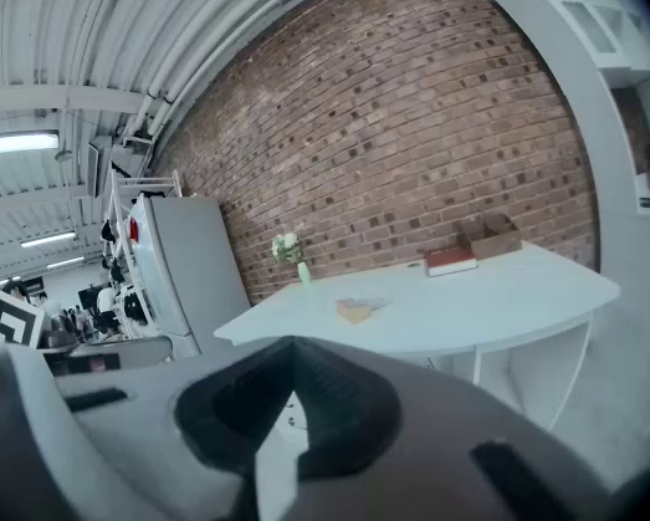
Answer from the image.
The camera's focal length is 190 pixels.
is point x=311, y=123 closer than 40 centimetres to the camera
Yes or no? no
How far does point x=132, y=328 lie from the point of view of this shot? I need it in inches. 51.5 inches
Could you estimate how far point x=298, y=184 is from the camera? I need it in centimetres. 98.2 centimetres
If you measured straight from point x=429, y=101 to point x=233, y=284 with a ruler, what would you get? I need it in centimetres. 151.7 centimetres
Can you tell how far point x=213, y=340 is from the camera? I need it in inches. 38.5 inches
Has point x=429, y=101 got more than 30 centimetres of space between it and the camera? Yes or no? yes
